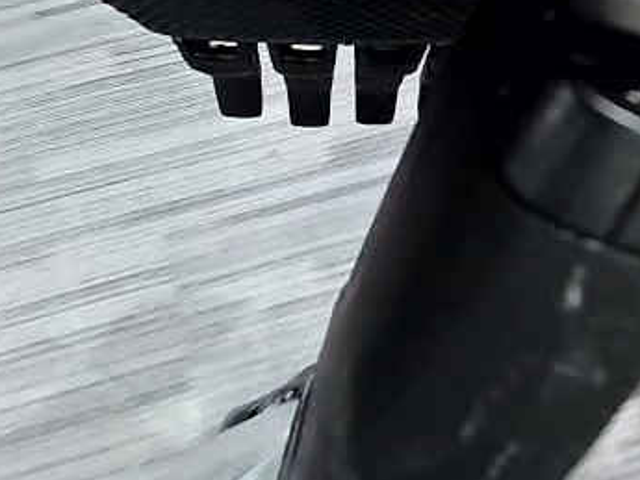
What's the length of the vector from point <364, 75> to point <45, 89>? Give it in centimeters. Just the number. 69.0
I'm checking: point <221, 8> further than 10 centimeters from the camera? No
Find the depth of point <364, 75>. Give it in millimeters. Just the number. 130
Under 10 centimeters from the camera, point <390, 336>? Yes
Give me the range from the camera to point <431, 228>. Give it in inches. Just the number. 2.7
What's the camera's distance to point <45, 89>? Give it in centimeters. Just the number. 70.4
